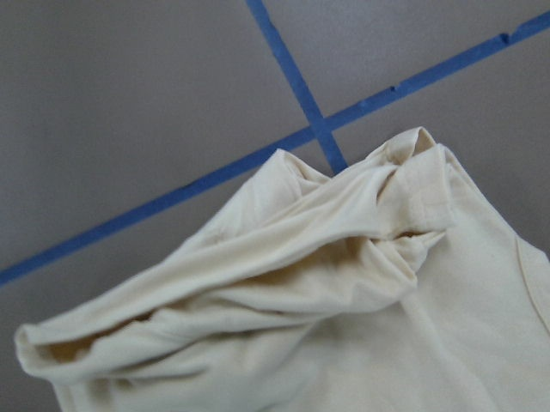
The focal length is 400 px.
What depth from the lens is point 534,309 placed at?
0.236 metres

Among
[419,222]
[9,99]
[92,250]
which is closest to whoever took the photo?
[419,222]

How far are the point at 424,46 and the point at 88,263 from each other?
26.3 cm

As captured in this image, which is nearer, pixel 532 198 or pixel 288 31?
pixel 532 198

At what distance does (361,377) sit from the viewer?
9.36 inches

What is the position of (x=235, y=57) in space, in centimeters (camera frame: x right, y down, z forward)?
(-2.8, -10.1, 27.2)

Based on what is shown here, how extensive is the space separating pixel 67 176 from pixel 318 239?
0.607 feet

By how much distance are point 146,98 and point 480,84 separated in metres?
0.220

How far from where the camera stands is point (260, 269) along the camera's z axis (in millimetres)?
227

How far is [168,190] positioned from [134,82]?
0.082 meters

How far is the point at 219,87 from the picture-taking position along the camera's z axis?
271 millimetres

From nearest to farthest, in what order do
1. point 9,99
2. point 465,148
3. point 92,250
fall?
point 465,148 < point 92,250 < point 9,99

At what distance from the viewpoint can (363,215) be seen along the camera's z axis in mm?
217

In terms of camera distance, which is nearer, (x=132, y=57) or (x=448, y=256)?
(x=448, y=256)

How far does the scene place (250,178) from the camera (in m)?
0.261

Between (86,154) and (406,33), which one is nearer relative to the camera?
(406,33)

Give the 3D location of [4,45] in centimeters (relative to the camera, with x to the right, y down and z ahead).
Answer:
(-20.7, -12.1, 30.1)

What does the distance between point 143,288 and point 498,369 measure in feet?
0.732

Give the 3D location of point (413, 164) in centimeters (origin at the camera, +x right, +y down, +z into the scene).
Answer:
(7.7, -2.3, 22.3)

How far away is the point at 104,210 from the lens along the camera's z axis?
0.272m

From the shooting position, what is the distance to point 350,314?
0.238m

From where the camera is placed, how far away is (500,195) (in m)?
0.237

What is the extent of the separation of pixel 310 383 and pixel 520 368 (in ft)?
0.411
